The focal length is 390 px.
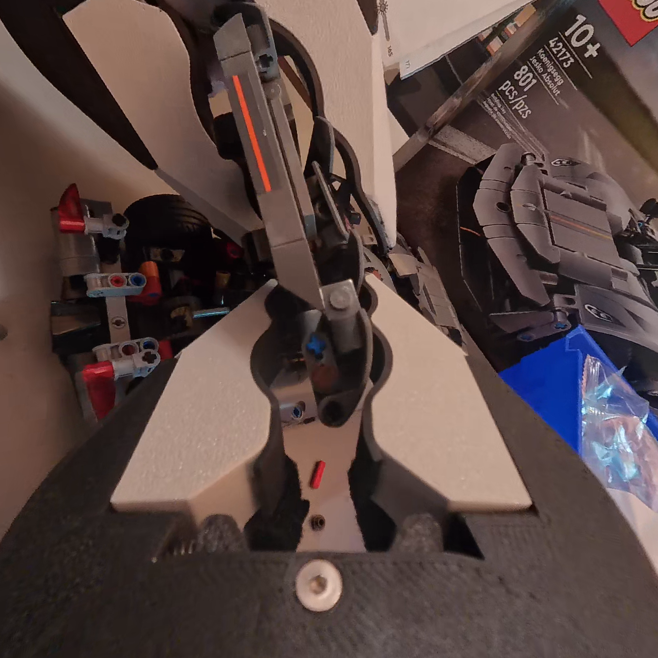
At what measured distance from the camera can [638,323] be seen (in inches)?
12.40

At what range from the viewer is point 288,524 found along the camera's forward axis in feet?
0.670

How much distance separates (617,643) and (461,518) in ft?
0.071

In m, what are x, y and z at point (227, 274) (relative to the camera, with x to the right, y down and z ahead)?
(-0.048, -0.026, 0.182)

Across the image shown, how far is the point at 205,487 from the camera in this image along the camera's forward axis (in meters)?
0.065

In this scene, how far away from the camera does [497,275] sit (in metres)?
0.364

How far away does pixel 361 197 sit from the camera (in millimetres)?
124

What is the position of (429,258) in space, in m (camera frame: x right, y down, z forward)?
(0.102, -0.073, 0.397)

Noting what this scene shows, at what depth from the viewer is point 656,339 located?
1.027 feet

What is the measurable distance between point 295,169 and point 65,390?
148 millimetres

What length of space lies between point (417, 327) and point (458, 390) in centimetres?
2.4

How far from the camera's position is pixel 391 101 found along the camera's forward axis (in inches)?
45.75

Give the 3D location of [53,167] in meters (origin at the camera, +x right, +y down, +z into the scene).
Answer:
(-0.150, -0.088, 0.207)

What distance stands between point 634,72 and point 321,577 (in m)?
0.355

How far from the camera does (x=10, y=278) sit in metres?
0.174

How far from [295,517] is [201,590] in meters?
0.171

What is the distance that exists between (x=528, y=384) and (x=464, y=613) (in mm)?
284

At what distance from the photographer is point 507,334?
383mm
